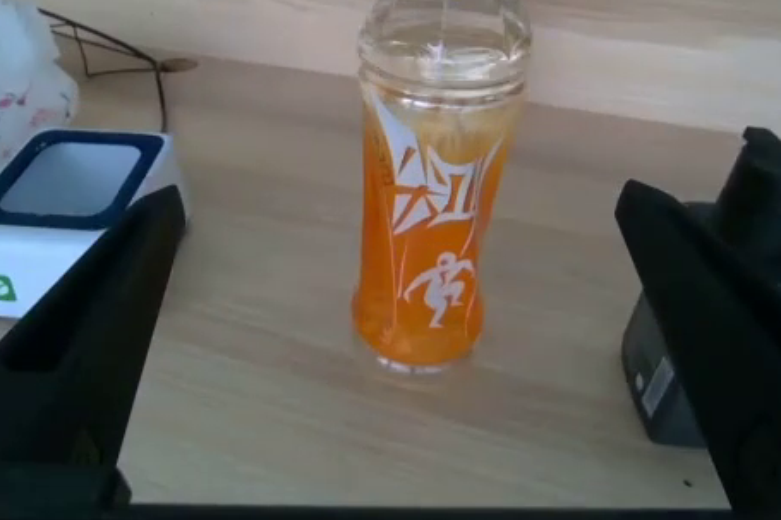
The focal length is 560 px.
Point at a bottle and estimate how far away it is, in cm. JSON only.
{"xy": [443, 42], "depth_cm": 19.2}
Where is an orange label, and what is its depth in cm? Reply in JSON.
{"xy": [436, 145], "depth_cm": 20.6}
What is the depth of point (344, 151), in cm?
49.7
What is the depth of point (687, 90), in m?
0.50
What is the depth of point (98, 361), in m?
0.08
